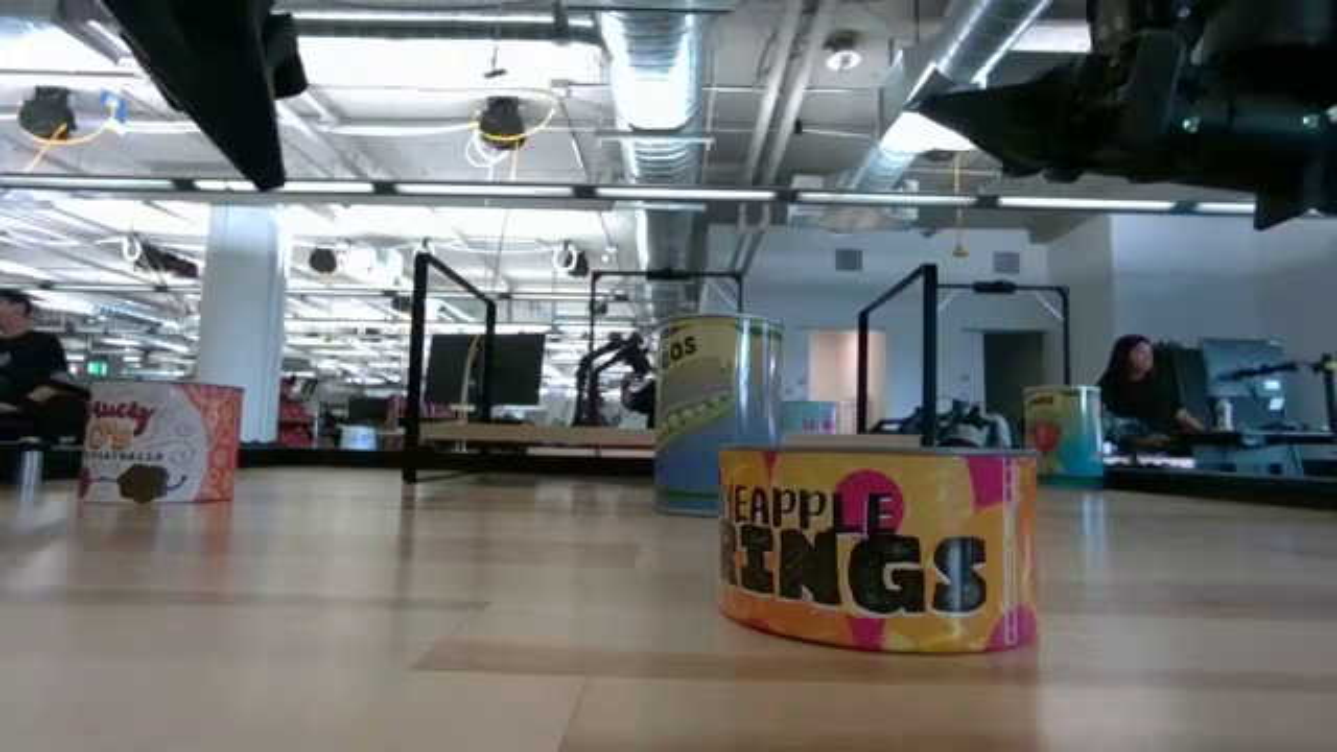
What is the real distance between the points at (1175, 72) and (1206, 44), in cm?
14.0
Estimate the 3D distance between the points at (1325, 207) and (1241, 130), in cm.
9.3
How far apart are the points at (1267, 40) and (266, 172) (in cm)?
50.8
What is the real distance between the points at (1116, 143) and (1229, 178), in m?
0.123
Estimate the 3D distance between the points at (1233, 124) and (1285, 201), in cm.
5.7
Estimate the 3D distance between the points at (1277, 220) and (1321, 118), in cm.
5.5
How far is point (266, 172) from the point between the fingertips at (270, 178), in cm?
0.6
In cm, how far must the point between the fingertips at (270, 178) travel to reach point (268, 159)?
0.9
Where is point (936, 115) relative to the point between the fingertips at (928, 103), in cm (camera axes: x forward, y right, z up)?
-0.5, 0.3, -1.0
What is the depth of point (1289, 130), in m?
0.368
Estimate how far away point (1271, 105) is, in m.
0.370
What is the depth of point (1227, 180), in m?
0.391
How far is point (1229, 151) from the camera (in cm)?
37.7
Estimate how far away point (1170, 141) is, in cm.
38.0
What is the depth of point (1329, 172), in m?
0.389
